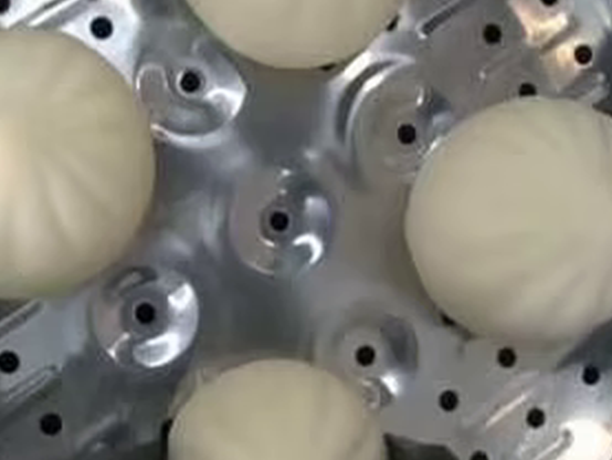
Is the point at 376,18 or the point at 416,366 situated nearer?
the point at 376,18

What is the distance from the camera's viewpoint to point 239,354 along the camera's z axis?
0.743 ft

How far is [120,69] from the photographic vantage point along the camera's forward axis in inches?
8.88

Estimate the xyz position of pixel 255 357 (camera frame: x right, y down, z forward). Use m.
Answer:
(-0.016, 0.040, 0.227)

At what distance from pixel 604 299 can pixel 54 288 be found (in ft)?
0.502

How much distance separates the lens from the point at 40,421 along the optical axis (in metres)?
0.214

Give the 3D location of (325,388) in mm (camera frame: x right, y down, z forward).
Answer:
(6, 51, 231)

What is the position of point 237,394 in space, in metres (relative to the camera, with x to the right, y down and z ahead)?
(-0.022, 0.052, 0.226)

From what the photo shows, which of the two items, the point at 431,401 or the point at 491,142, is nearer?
the point at 491,142

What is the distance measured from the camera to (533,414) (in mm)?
249

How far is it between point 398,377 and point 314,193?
6.5cm

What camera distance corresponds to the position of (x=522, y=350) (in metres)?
0.245

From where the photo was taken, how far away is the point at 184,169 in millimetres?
227

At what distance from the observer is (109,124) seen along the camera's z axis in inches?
7.57

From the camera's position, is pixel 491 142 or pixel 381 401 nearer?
pixel 491 142

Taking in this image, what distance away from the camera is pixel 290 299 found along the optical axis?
23.1cm

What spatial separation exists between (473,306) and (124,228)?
102 millimetres

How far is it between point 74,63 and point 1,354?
0.089 metres

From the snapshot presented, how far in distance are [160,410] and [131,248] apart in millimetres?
51

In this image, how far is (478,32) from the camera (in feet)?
0.810

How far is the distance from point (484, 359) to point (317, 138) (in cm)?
9.1
